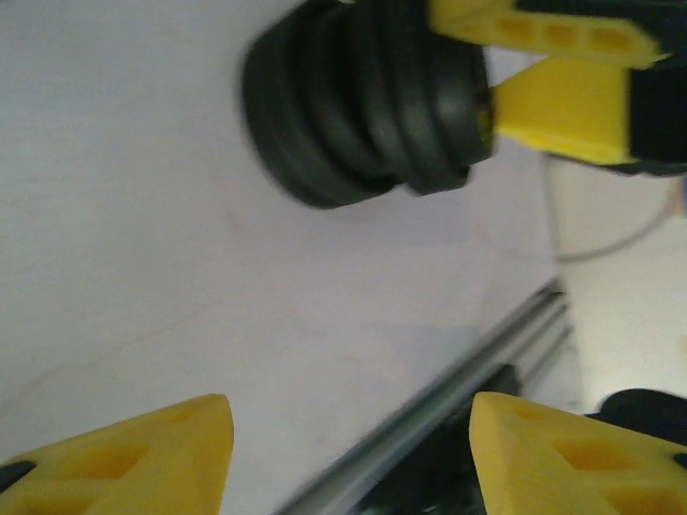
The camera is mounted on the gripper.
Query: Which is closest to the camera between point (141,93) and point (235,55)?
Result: point (141,93)
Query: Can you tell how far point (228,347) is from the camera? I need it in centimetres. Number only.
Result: 16.5
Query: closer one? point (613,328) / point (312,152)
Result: point (312,152)
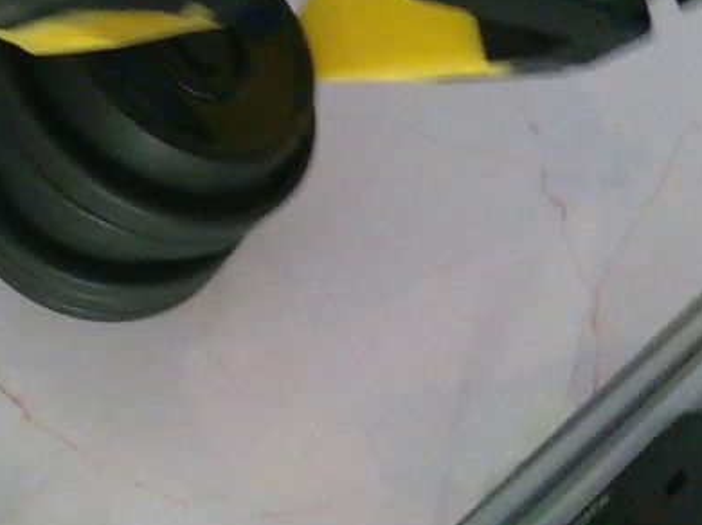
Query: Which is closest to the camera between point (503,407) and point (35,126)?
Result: point (35,126)
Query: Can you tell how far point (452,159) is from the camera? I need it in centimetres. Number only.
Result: 30.6
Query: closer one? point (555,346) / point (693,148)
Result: point (555,346)
